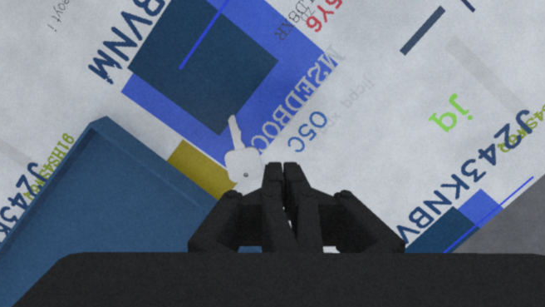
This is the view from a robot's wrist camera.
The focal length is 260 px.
**Determine whether the key is within 2 inches of the end-effector fingertips. True or false?**
False

**Would the spot at column 105, row 161 remain out ahead of the end effector after it moves 2 inches forward? True or false?**
True

**In which lateral direction, left or right, does the spot at column 105, row 161 sit relative to the gripper? Tell me briefly.**
To line up with the spot at column 105, row 161, the gripper must shift left.

